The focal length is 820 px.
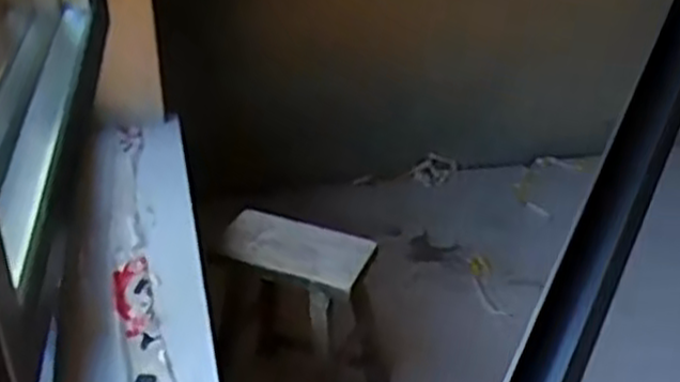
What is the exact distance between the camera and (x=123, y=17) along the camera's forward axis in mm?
1660

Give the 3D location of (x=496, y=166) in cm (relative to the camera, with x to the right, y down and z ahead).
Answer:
(55.1, -8.6, 285.6)

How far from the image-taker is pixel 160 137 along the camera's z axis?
5.653 feet

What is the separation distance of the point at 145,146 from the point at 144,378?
2.091ft

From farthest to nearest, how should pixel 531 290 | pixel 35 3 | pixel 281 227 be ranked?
pixel 531 290 > pixel 281 227 > pixel 35 3

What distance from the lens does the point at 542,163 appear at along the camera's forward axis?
2.87m

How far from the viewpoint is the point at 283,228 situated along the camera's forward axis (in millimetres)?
1619

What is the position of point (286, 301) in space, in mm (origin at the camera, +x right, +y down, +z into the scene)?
(-116, 238, 1774)

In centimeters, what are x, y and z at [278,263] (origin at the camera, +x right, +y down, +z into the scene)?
(-11.5, 13.7, 154.3)

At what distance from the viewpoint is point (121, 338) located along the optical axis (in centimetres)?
123.4

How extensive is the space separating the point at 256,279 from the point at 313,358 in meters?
0.31

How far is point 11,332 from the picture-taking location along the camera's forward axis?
0.41 meters

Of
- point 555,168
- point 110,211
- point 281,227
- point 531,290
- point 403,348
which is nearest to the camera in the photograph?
point 110,211

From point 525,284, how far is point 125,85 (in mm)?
1130

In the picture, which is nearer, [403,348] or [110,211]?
[110,211]

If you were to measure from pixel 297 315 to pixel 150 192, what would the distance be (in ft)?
1.46

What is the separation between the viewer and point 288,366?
1.71 meters

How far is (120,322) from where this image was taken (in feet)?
4.13

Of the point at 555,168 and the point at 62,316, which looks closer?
the point at 62,316

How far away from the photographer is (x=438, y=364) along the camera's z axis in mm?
1930

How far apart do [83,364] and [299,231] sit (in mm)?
548

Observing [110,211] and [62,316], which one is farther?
[110,211]

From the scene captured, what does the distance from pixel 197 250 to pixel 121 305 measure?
0.21m
